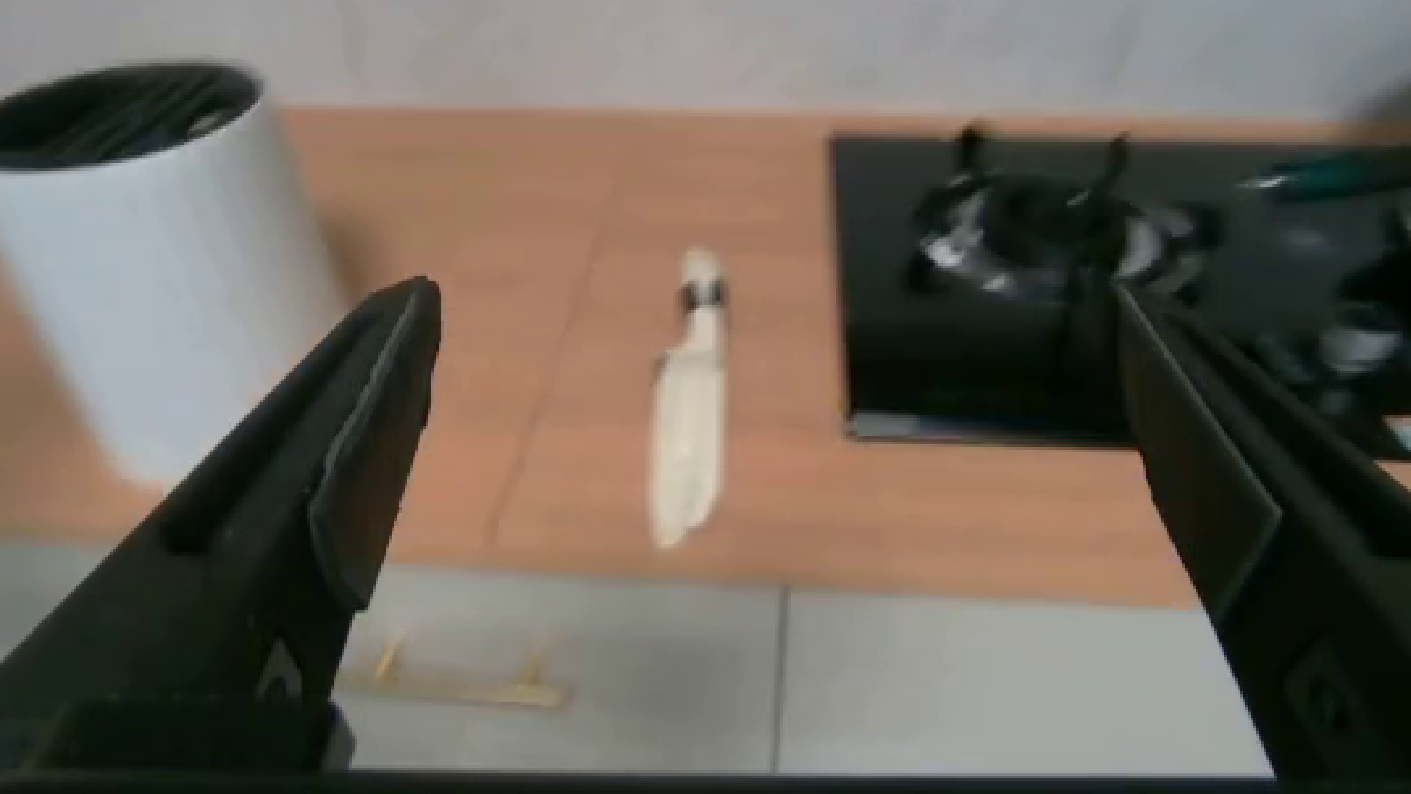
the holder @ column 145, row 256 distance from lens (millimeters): 408
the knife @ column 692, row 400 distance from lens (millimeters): 493
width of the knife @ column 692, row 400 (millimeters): 43
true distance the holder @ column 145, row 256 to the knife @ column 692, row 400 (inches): 11.2
